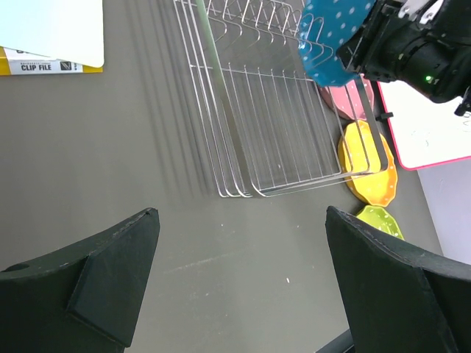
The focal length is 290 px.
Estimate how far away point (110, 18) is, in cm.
38.7
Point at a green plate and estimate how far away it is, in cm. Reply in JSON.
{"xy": [375, 216], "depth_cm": 59.3}
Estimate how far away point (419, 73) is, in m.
0.333
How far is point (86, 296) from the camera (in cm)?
8.2
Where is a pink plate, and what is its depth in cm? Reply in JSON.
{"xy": [339, 95], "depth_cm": 64.3}
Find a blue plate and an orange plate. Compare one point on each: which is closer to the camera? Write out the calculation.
Blue plate: pixel (329, 22), depth ≈ 41.5 cm
Orange plate: pixel (375, 189), depth ≈ 62.5 cm
Compare the depths: 41.5 < 62.5
Closer to the camera: blue plate
